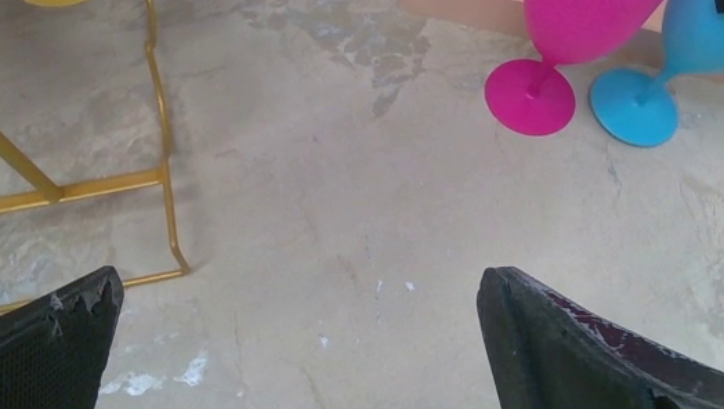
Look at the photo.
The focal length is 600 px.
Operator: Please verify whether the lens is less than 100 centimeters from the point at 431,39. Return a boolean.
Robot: true
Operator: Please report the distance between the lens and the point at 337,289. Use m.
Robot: around 0.420 meters
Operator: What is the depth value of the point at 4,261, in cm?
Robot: around 41.3 centimeters
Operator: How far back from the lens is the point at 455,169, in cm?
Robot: around 46.3 centimeters
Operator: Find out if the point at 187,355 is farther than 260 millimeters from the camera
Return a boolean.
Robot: true
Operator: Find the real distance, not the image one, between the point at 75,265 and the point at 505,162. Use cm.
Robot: around 32.9 centimeters
